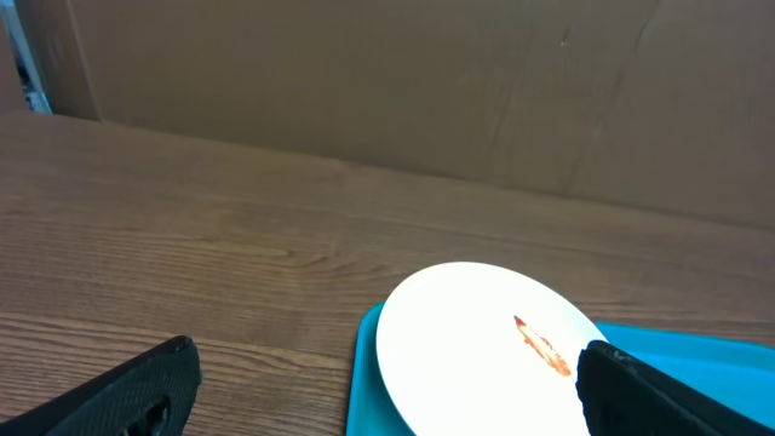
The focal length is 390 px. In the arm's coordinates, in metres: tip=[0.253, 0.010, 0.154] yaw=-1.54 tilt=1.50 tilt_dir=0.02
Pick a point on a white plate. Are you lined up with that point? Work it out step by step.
White plate: pixel (475, 383)
Where the gripper would land, going straight down: below the image
Offset right in the image: about 0.094 m
Offset up in the image: about 0.125 m
Image right, in the arm's axes = (cos(yaw), sin(yaw)) = (cos(-1.54), sin(-1.54)) = (0.031, -1.000)
Image up, in the arm's axes = (-sin(yaw), cos(yaw)) = (1.000, 0.031)
Move = offset right * image right + offset up * image up = 0.094 * (0.031, -1.000) + 0.125 * (1.000, 0.031) = (0.128, -0.090) m
Target = tip + move = (0.253, 0.010) + (0.128, -0.090) = (0.381, -0.080) m
Distance to move = sqrt(0.128^2 + (-0.090)^2) = 0.156 m
Lined up (within 0.02 m)? 0.156 >= 0.02, so no
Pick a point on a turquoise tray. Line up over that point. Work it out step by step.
Turquoise tray: pixel (724, 368)
Where the gripper would land, going straight down: below the image
Offset right in the image: about 0.333 m
Offset up in the image: about 0.172 m
Image right, in the arm's axes = (cos(yaw), sin(yaw)) = (cos(-1.54), sin(-1.54)) = (0.031, -1.000)
Image up, in the arm's axes = (-sin(yaw), cos(yaw)) = (1.000, 0.031)
Move = offset right * image right + offset up * image up = 0.333 * (0.031, -1.000) + 0.172 * (1.000, 0.031) = (0.182, -0.328) m
Target = tip + move = (0.253, 0.010) + (0.182, -0.328) = (0.435, -0.318) m
Distance to move = sqrt(0.182^2 + (-0.328)^2) = 0.375 m
Lined up to begin with (within 0.02 m)? 0.375 >= 0.02, so no
